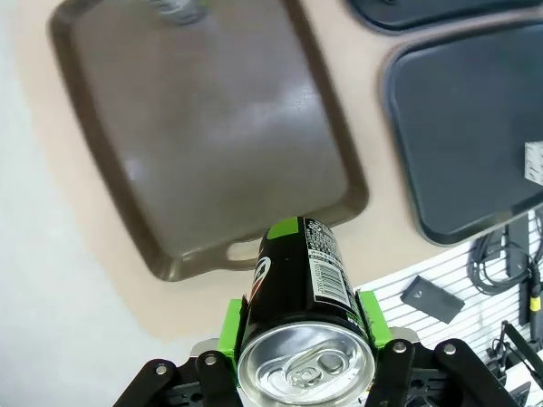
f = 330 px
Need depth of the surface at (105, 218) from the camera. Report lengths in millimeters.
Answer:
About 406 mm from the camera.
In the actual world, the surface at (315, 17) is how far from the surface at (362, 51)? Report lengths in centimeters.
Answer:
They're about 6.4 cm apart.
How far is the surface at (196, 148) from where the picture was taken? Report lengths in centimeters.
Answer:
Roughly 37.2 cm from the viewpoint.
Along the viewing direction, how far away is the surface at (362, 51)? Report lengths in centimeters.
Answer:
Roughly 33.3 cm from the viewpoint.
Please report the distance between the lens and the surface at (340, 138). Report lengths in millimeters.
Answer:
Close to 363 mm.
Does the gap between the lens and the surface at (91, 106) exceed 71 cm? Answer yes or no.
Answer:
No.
